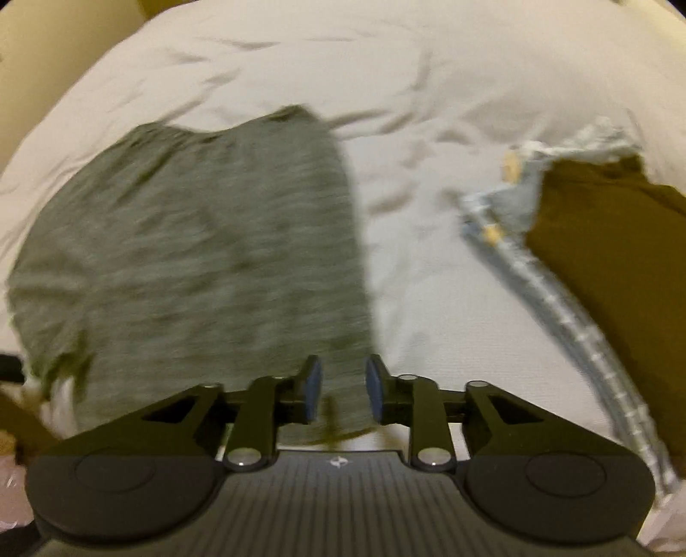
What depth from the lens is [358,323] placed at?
0.652 ft

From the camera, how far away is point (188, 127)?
0.359 metres

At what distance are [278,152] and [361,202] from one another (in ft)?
0.304

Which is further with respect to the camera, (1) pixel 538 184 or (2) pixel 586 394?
(1) pixel 538 184

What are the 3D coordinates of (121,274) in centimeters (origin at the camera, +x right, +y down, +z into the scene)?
(-19.8, -1.5, 23.2)

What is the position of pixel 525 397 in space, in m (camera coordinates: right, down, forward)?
(0.115, 0.068, 0.171)

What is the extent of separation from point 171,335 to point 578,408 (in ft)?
0.955

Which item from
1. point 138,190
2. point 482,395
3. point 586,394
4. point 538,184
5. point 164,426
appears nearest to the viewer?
point 164,426

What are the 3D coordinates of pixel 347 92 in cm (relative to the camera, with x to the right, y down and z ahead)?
(0.3, -24.4, 33.6)

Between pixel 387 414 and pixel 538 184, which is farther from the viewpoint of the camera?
pixel 538 184

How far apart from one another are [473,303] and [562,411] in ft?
0.327

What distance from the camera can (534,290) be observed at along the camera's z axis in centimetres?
19.2

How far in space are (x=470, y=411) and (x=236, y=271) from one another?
0.181m

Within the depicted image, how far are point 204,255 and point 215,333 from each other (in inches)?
2.52

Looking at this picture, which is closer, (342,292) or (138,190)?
(342,292)

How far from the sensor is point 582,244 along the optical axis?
0.576ft

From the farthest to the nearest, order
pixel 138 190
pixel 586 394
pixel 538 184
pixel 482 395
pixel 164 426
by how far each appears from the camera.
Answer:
pixel 138 190, pixel 538 184, pixel 586 394, pixel 482 395, pixel 164 426

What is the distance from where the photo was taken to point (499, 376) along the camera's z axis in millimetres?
181

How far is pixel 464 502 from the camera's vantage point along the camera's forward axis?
1.71 inches

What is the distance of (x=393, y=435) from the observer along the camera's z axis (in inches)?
6.87

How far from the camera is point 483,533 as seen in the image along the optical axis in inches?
1.40

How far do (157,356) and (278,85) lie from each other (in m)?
0.373

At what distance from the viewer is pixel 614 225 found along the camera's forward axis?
17.5 centimetres
